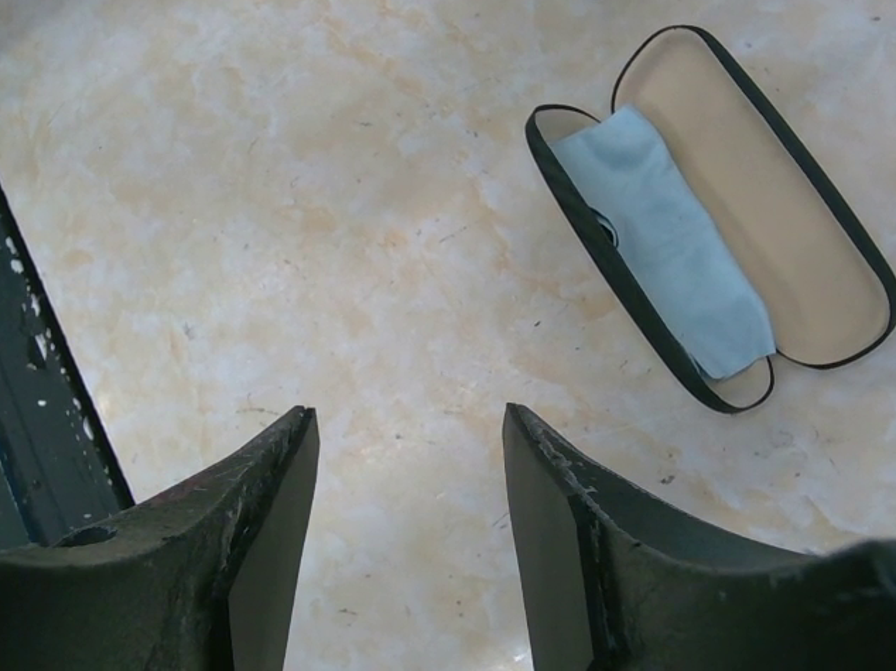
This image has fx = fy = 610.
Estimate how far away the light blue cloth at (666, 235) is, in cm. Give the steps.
True size ~ 13.1 cm
Endpoints: (595, 126), (750, 364)
Size in the image = sqrt((750 - 595)**2 + (364 - 126)**2) = 284 px
Distance = focal length * true size / size in the image = 610 * 13.1 / 284 = 28.1 cm
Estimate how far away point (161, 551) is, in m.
0.066
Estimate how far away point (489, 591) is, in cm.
29.4
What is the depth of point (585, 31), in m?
0.321
